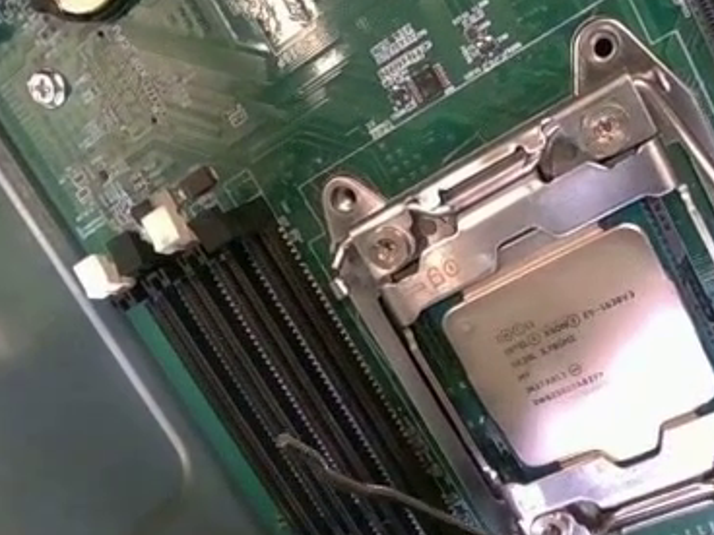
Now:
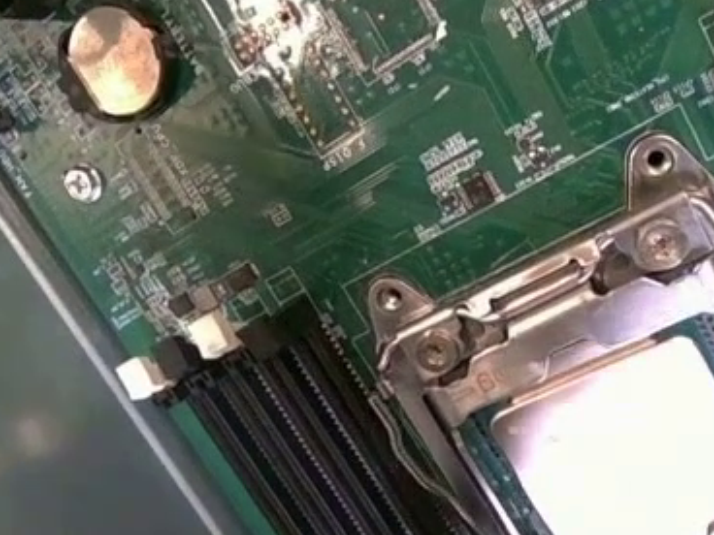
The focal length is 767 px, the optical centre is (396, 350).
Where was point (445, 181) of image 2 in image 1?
[395, 74]
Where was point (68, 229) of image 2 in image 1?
[34, 137]
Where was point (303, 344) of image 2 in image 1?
[257, 242]
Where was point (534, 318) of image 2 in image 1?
[483, 209]
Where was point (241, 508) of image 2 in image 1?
[204, 422]
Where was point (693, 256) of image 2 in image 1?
[637, 139]
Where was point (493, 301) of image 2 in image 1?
[442, 192]
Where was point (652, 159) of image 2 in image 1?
[599, 47]
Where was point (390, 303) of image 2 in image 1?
[345, 204]
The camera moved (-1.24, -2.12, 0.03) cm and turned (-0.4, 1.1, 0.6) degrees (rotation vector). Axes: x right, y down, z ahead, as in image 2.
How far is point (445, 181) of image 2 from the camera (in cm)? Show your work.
Same point in image 1: (395, 74)
Lens distortion: small
With the camera's turn undone = (395, 74) rotated by (0.4, -1.1, -0.6) degrees = (377, 68)
Disparity in y = 68 − 181 = -113 px
Pixels from centre = 68 − 350 = -282 px
Depth = (focal length × move down − pixels from centre × move ahead) ÷ disparity = (767 × (-2.12) − (-282) × 0.03) ÷ (-113) = (-1626.04 − (-8.46)) ÷ (-113) = -1617.58 ÷ (-113) = 14.3 cm
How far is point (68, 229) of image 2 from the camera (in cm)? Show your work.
Same point in image 1: (34, 137)
Lens distortion: small
With the camera's turn undone = (34, 137) rotated by (0.4, -1.1, -0.6) degrees = (13, 133)
Disparity in y = 133 − 229 = -96 px
Pixels from centre = 133 − 350 = -217 px
Depth = (focal length × move down − pixels from centre × move ahead) ÷ disparity = (767 × (-2.12) − (-217) × 0.03) ÷ (-96) = (-1626.04 − (-6.51)) ÷ (-96) = -1619.53 ÷ (-96) = 16.9 cm
